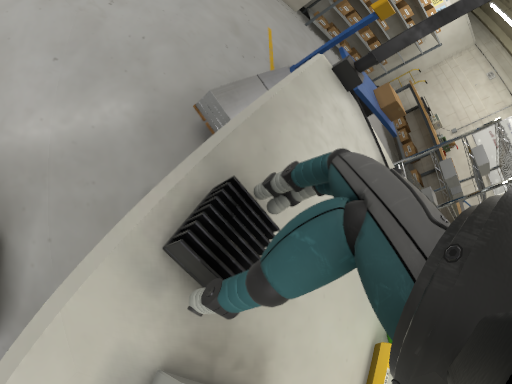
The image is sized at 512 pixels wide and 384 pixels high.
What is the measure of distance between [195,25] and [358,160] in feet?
6.56

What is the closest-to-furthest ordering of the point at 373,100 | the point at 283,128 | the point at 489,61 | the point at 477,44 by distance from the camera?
1. the point at 283,128
2. the point at 373,100
3. the point at 489,61
4. the point at 477,44

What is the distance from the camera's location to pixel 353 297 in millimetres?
269

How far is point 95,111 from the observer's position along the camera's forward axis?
0.97 m

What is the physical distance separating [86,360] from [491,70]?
601.3cm

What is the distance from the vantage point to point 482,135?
3.29m

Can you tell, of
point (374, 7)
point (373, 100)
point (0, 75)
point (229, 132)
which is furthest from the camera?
point (373, 100)

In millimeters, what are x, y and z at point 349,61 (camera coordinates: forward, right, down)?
(468, 188, -263)

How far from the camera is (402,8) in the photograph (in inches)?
117.03

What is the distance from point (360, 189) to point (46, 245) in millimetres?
986

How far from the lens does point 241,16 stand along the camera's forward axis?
2148 mm

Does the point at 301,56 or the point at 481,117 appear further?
the point at 481,117

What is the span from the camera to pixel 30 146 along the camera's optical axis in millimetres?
732

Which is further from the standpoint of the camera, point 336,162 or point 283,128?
point 283,128

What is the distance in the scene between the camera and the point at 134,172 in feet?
3.37

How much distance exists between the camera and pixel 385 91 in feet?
7.11

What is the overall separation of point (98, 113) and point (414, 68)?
576.2 cm

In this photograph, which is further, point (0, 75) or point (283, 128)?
point (0, 75)

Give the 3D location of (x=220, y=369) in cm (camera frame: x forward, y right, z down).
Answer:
(14.0, -2.2, 11.2)

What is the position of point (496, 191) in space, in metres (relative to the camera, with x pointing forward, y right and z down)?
(2.952, 3.766, -0.008)

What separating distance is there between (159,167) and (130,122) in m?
0.25

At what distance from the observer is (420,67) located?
14.444 ft

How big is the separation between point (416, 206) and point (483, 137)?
16.657ft
